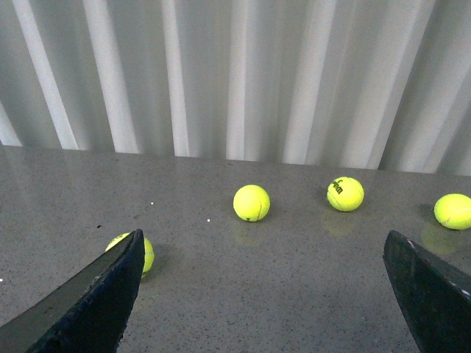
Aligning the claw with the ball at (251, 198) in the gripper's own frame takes 2.0 cm to the right and 22.0 cm down.
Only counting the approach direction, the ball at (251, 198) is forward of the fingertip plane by 36.0 cm.
